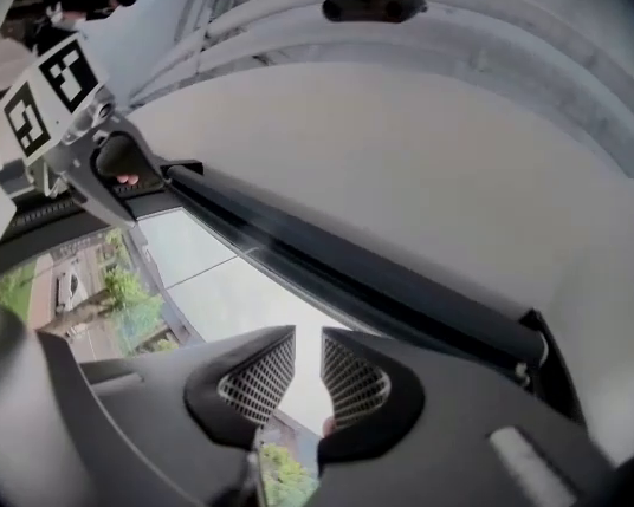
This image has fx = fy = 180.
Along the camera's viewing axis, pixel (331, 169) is 0.311 m out.
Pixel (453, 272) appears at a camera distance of 0.266 m.
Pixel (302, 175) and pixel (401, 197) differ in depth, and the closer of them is pixel (401, 197).
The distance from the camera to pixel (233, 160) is 0.445 m.
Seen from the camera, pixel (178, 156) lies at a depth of 0.649 m.
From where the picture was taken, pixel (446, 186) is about 0.224 m away.
